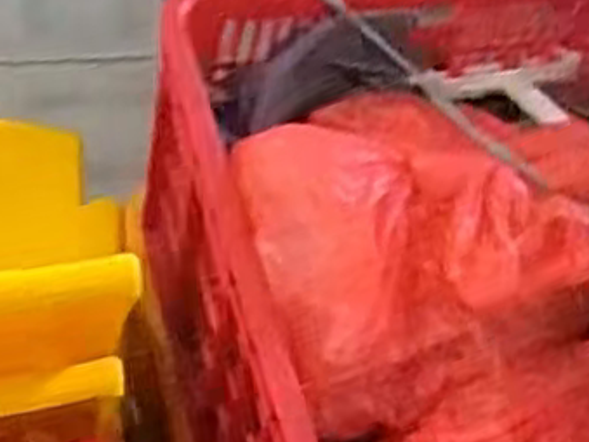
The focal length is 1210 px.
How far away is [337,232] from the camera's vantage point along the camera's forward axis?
28.84 inches

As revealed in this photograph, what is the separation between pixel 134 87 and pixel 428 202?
108.1cm

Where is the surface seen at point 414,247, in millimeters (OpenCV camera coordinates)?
(75, 17, 774)

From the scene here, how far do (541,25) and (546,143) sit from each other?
20.7 cm

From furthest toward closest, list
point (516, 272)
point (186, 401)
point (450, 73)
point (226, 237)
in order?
point (450, 73) → point (186, 401) → point (226, 237) → point (516, 272)

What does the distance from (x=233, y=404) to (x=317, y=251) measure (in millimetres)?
170

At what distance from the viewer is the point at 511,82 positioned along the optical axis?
3.446 ft

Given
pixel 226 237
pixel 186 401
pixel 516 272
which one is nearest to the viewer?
pixel 516 272

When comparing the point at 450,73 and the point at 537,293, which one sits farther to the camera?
the point at 450,73

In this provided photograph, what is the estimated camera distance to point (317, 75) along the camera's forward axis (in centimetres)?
97.4

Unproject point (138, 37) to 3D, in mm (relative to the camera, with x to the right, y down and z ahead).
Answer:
(-306, -360, 2363)

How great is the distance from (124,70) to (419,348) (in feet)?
3.830

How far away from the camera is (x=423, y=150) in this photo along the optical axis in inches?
32.34

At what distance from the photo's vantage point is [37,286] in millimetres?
542

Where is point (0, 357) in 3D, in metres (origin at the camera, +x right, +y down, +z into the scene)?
(-0.144, 0.067, 0.584)

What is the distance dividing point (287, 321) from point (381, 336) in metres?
0.058

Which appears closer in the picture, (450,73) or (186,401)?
(186,401)

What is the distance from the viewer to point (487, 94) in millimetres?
1050

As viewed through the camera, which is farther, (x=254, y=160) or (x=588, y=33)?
(x=588, y=33)

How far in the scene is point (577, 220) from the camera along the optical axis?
74.0 centimetres

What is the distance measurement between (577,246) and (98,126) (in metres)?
1.190

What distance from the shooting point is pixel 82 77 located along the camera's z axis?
1.829 m

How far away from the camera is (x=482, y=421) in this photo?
742 millimetres
